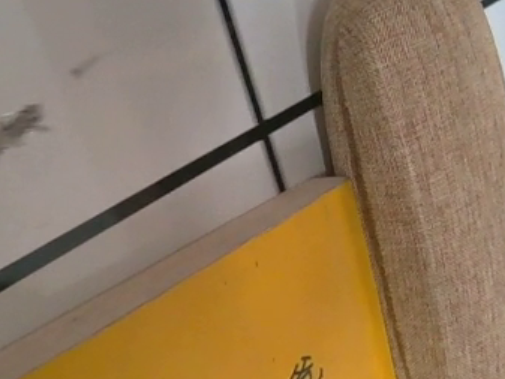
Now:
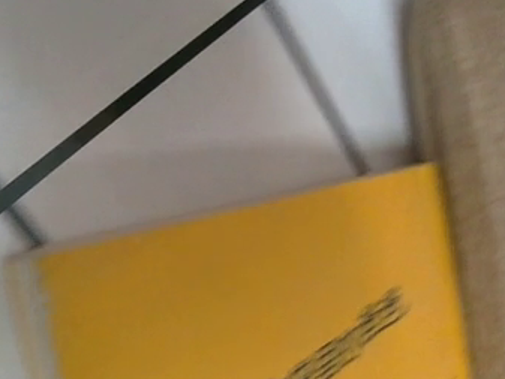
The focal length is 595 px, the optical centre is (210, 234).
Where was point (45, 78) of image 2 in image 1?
[305, 46]
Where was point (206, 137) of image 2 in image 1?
hidden
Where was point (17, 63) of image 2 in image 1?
[292, 27]
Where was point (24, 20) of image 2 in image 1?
out of view
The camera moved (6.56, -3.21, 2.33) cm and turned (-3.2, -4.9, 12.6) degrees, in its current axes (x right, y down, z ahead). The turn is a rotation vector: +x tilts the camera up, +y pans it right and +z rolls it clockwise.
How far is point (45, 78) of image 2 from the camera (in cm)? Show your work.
Same point in image 1: (305, 46)
Lens distortion: small
Without the rotation = (305, 46) rotated by (3.2, 4.9, -12.6) degrees = (311, -17)
Parallax in x = 311 - 45 = 266 px
Pixels from centre = 311 - 210 = 101 px
Depth = (focal length · move right - pixels from centre · move ahead) / parallax = (595 · 6.56 - 101 · 2.33) / 266 = (3903.2 - 235.33) / 266 = 3667.87 / 266 = 13.8 cm
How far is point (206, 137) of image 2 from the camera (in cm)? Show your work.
Same point in image 1: hidden, so can't triangulate
Depth by eye ≈ 16.3 cm
